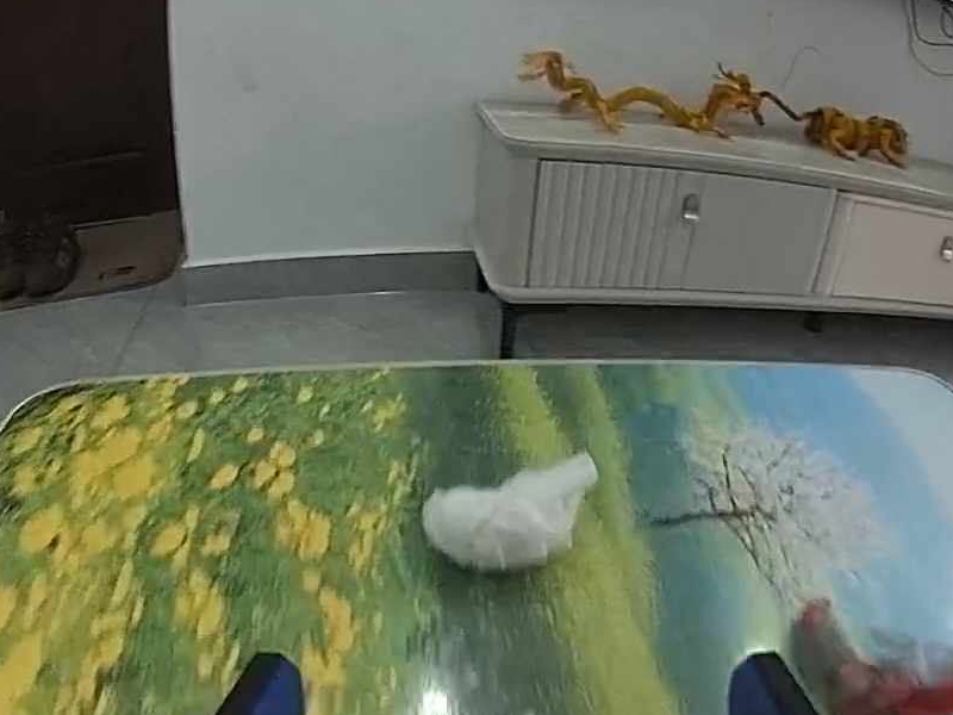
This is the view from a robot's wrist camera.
- the crumpled white paper wad width, estimated (cm): 3.5
- longest extent of the crumpled white paper wad (cm): 5.9
- range to the crumpled white paper wad (cm): 26.5
